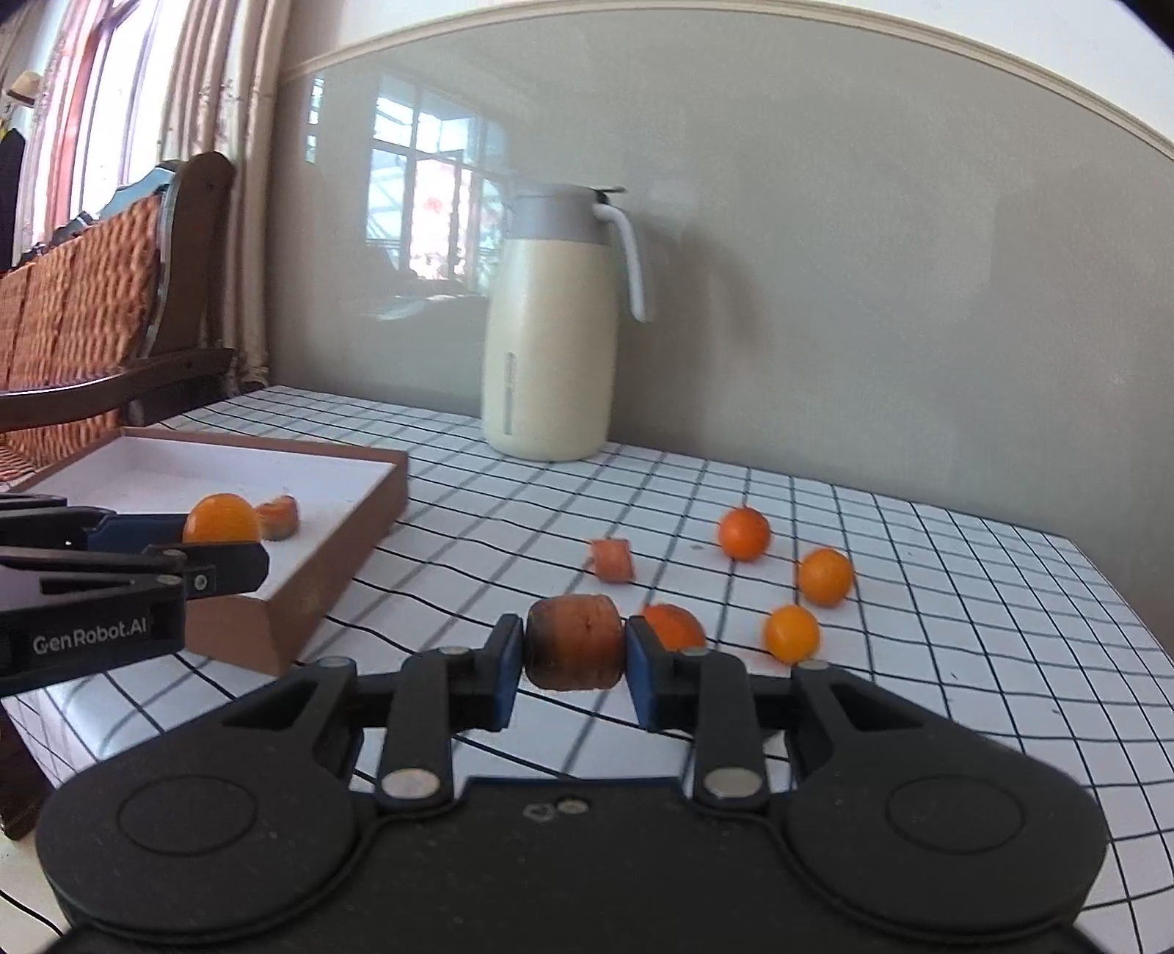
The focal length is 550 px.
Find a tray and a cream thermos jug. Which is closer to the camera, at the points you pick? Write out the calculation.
Tray: pixel (320, 571), depth ~ 27.4 cm
Cream thermos jug: pixel (548, 379), depth ~ 51.5 cm
Comparison: 27.4 < 51.5
Answer: tray
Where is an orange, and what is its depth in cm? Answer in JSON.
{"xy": [789, 630], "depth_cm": 27.4}
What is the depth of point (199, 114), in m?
0.621
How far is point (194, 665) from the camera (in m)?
0.229
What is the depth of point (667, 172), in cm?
53.6
